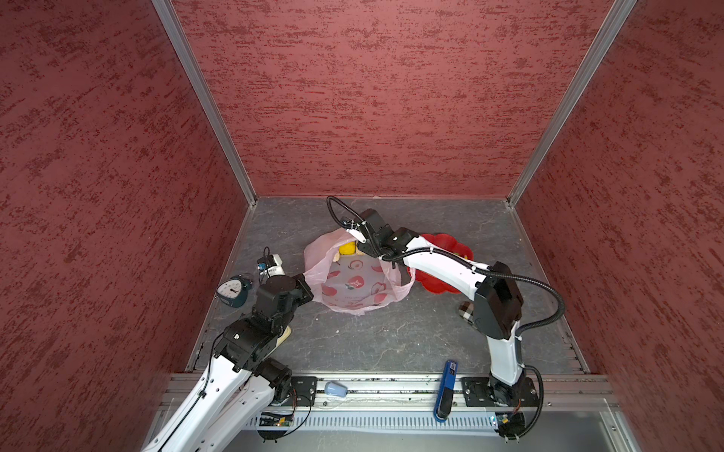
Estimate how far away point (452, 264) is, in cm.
54.9
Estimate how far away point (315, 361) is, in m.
0.81
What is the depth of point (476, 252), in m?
1.07
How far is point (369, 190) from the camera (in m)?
1.24
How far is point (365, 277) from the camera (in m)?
0.97
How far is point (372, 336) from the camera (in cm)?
85.6
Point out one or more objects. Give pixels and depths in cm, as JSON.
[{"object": "green alarm clock", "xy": [230, 290], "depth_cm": 89.7}, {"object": "blue black handheld device", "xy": [451, 367], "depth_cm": 76.7}]
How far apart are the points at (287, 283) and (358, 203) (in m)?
0.72
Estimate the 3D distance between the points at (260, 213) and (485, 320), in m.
0.99
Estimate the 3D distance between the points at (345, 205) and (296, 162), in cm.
57.5
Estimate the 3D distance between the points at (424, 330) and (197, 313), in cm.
74.0
